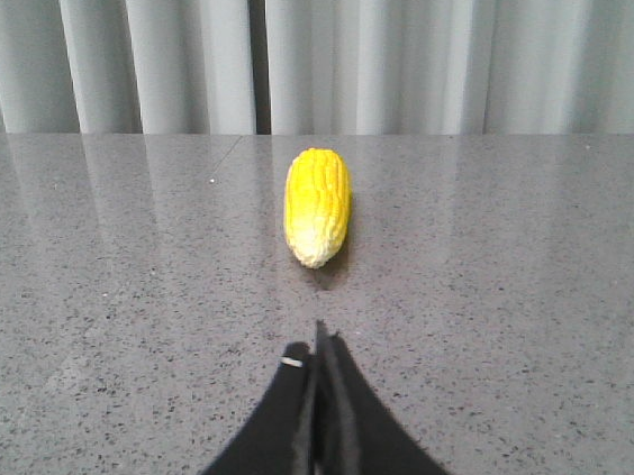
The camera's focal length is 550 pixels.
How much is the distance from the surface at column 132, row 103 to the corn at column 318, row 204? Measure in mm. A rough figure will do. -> 495 mm
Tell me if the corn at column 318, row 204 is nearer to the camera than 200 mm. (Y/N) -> N
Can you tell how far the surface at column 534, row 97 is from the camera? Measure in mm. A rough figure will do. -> 696 mm
